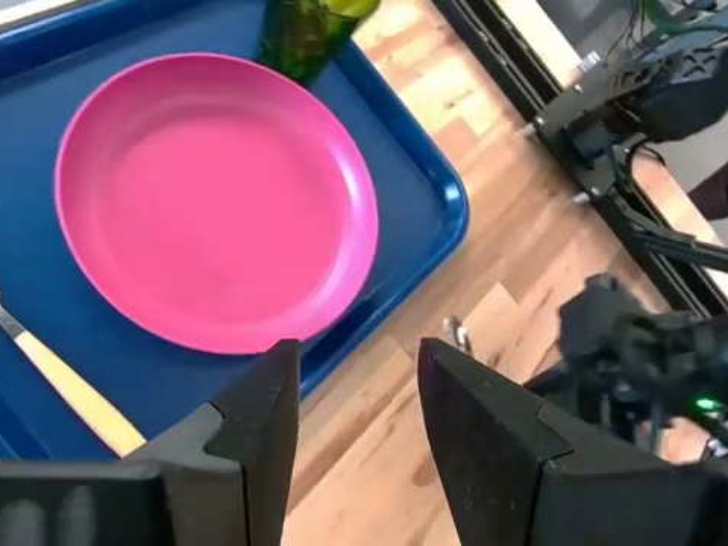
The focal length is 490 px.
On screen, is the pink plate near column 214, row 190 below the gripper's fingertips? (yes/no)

no

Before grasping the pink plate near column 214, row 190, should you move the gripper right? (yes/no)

no

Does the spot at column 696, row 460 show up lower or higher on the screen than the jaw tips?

lower

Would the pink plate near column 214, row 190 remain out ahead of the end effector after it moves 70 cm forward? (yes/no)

no

